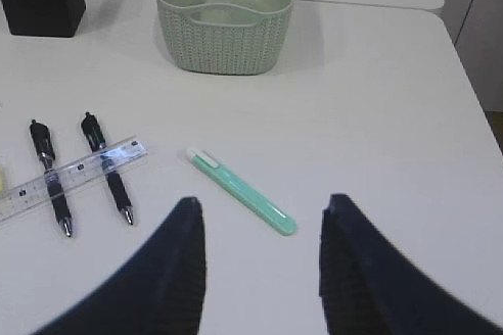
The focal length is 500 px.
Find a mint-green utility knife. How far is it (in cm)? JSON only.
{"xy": [241, 191], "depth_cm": 44.5}
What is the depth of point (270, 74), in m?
0.592
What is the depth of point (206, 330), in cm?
36.1
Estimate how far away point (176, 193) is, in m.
0.451
